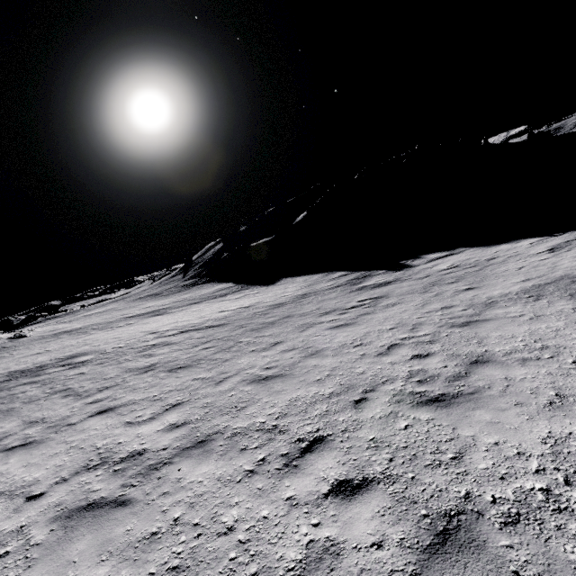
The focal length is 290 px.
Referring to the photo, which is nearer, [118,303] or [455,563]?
[455,563]

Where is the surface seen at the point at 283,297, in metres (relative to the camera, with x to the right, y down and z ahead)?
(-0.29, 0.67, 20.52)

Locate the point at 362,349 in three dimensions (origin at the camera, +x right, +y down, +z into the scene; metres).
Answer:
(2.09, 1.74, 8.12)

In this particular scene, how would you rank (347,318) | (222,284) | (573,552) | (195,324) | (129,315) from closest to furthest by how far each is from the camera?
1. (573,552)
2. (347,318)
3. (195,324)
4. (129,315)
5. (222,284)

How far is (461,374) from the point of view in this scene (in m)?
5.72

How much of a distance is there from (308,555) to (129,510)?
109 inches

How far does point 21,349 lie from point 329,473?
95.3 ft

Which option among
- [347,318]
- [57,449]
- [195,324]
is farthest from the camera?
[195,324]

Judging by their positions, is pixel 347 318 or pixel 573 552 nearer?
pixel 573 552

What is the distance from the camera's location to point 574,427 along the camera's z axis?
12.5 ft

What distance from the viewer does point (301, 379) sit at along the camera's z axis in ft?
23.3

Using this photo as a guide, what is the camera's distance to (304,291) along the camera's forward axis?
21.2 metres

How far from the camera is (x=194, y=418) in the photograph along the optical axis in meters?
6.32

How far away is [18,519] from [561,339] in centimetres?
1047

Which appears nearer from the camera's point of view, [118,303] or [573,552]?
[573,552]

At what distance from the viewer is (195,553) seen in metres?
3.26

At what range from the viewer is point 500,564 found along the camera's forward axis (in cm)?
253

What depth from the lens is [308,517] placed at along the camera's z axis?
340 cm

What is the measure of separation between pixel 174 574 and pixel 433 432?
3.72 m

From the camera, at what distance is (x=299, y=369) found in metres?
7.72

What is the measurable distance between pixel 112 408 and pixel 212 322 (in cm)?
943

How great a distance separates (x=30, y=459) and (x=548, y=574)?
8.63m

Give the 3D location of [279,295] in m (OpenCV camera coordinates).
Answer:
(-0.65, 0.58, 21.89)
